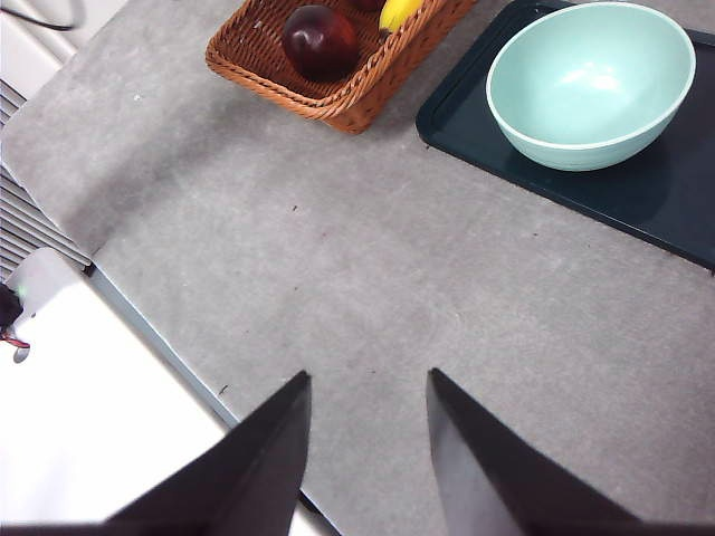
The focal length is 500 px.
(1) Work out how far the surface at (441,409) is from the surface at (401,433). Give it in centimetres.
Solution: 23 centimetres.
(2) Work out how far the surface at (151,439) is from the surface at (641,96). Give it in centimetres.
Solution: 43 centimetres.
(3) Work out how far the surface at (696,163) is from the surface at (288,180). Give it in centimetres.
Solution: 31 centimetres.
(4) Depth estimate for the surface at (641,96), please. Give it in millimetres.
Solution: 347 millimetres.
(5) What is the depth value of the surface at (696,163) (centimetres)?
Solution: 33 centimetres.
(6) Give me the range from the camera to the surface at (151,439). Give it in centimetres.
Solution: 37 centimetres.
